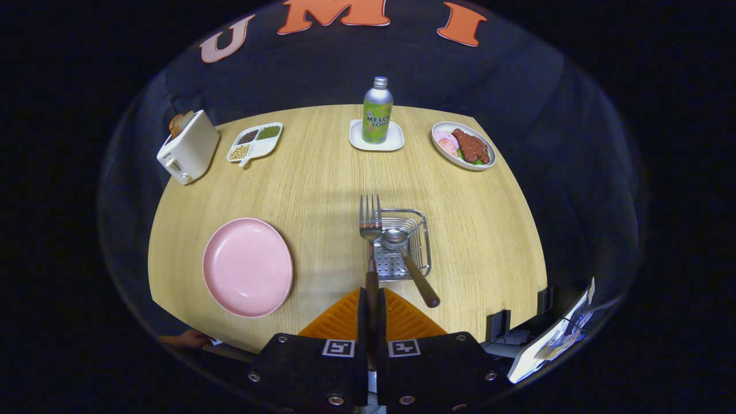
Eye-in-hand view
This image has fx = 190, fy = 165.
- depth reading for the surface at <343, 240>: 32.2 centimetres
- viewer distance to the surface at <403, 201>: 36.0 centimetres
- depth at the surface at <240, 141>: 42.7 centimetres
